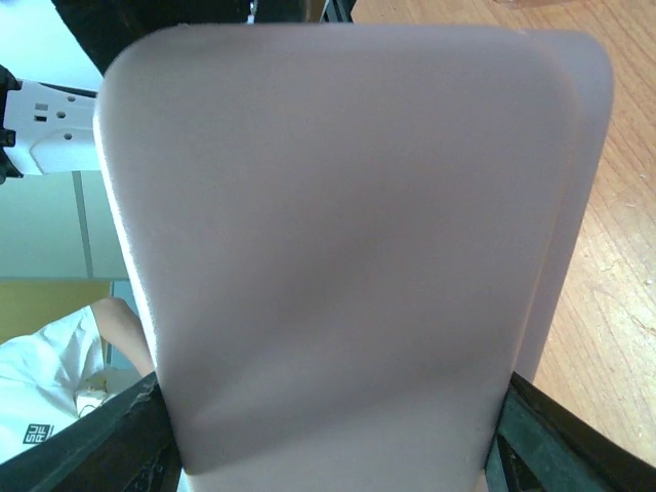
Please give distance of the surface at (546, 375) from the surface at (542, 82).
about 0.265 metres
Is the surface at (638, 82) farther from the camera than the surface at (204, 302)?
yes
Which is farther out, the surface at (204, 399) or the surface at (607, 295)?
the surface at (607, 295)
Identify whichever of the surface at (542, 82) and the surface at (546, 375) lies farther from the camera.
the surface at (546, 375)
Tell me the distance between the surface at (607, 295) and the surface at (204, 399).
about 0.244 metres
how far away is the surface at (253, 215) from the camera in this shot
about 0.061 metres
